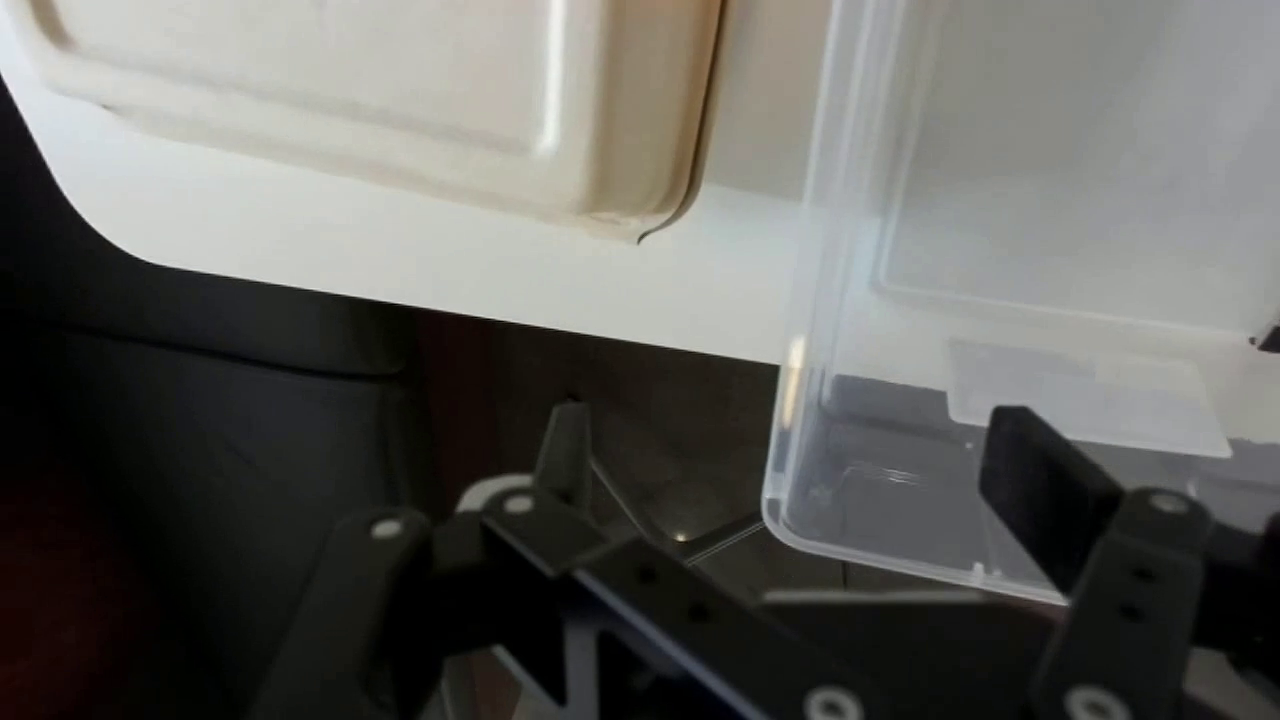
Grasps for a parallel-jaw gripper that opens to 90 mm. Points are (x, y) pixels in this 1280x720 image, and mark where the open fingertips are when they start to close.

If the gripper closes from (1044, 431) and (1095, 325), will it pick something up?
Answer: Yes

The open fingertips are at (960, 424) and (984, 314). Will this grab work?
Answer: Yes

